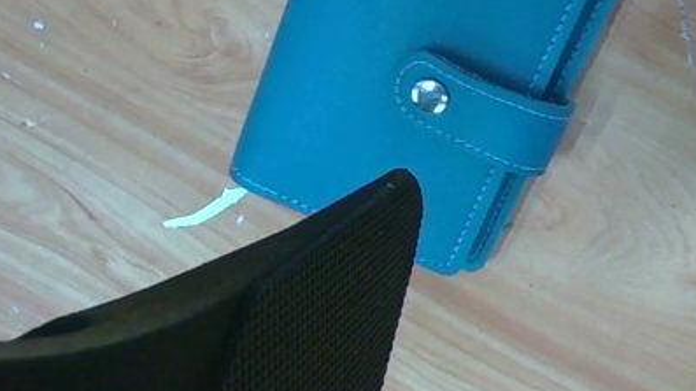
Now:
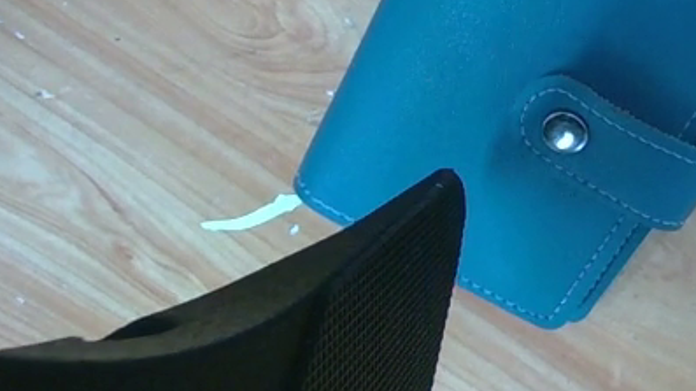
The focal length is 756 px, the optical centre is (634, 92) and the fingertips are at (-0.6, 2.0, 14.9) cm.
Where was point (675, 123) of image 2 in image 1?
[521, 83]
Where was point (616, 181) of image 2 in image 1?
[478, 134]
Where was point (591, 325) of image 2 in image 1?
[490, 275]
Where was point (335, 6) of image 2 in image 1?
[255, 23]
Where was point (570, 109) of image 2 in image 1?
[432, 77]
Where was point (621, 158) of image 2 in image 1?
[481, 115]
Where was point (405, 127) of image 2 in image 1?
[309, 110]
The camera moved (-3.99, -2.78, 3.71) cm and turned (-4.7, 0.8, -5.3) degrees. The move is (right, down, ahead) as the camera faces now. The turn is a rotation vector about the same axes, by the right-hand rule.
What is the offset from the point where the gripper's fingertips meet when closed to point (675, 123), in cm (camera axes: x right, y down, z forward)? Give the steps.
In image 1: (521, 83)
Lens distortion: small
With the camera's turn undone = (521, 83) rotated by (4.7, -0.8, 5.3) degrees = (514, 10)
Shift in x = 514 - 675 = -161 px
Pixels from centre = 514 - 634 = -120 px
Depth = (focal length × move right - pixels from centre × move ahead) / shift = (756 × (-3.99) - (-120) × 3.71) / (-161) = (-3016.44 - (-445.2)) / (-161) = -2571.24 / (-161) = 16.0 cm
Right of the camera = (x - centre x) × depth / focal length = (675 - 634) × 16.0 / 756 = 0.9 cm
Down from the camera = (y - centre y) × depth / focal length = (123 - 92) × 16.0 / 756 = 0.7 cm
From the fingertips = (right, down, depth) - fingertips = (0.9, 0.7, 16.0) - (-0.6, 2.0, 14.9) = (1.5, -1.3, 1.1) cm
Between the fingers? no
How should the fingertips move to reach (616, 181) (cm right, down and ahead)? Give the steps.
In image 1: (478, 134)
Lens distortion: small
With the camera's turn undone = (478, 134) rotated by (4.7, -0.8, 5.3) degrees = (467, 57)
Shift in x = 467 - 616 = -149 px
Pixels from centre = 467 - 634 = -167 px
Depth = (focal length × move right - pixels from centre × move ahead) / shift = (756 × (-3.99) - (-167) × 3.71) / (-149) = (-3016.44 - (-619.57)) / (-149) = -2396.87 / (-149) = 16.1 cm
Right of the camera = (x - centre x) × depth / focal length = (616 - 634) × 16.1 / 756 = -0.4 cm
Down from the camera = (y - centre y) × depth / focal length = (181 - 92) × 16.1 / 756 = 1.9 cm
From the fingertips = (right, down, depth) - fingertips = (-0.4, 1.9, 16.1) - (-0.6, 2.0, 14.9) = (0.2, -0.1, 1.2) cm
Between the fingers? maybe
